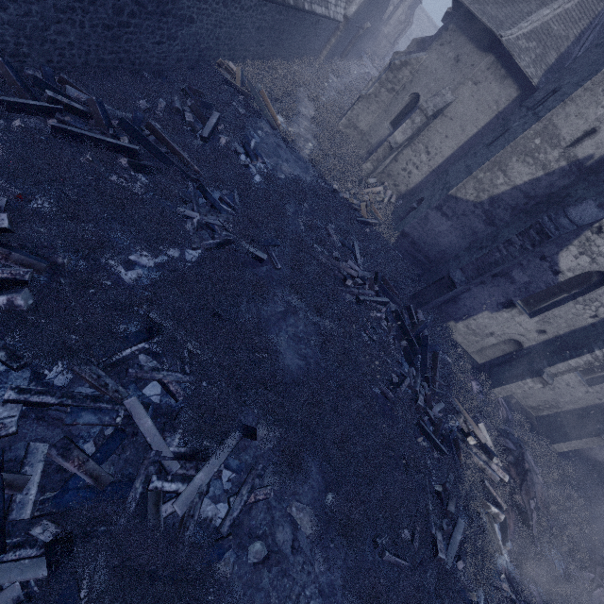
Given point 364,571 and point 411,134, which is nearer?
point 364,571

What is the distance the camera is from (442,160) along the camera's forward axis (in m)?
15.1

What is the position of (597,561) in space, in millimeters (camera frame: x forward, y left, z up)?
(10430, -10218, -8947)

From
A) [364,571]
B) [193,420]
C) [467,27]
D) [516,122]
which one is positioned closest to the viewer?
[193,420]

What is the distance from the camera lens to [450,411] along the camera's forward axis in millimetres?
9703

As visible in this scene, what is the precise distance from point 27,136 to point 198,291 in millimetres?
4248

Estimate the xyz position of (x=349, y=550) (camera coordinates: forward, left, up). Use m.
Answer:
(5.76, -0.91, -4.74)

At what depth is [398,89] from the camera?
15641mm

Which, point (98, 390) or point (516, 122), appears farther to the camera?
point (516, 122)

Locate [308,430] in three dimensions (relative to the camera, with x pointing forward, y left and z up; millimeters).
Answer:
(6270, -127, -2674)

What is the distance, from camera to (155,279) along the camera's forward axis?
580 centimetres

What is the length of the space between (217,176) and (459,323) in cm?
1092

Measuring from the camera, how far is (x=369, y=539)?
6.17 meters

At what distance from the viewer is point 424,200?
13.8 m

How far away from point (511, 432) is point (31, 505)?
13.7m

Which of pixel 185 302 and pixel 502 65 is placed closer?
pixel 185 302

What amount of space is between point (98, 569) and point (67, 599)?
1.08 ft

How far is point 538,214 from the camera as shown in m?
10.7

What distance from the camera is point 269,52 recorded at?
1484cm

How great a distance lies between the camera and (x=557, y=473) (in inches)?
472

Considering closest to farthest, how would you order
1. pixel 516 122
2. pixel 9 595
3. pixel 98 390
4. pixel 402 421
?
pixel 9 595, pixel 98 390, pixel 402 421, pixel 516 122

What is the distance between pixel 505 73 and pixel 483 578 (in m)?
17.4

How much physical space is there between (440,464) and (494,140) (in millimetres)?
12064
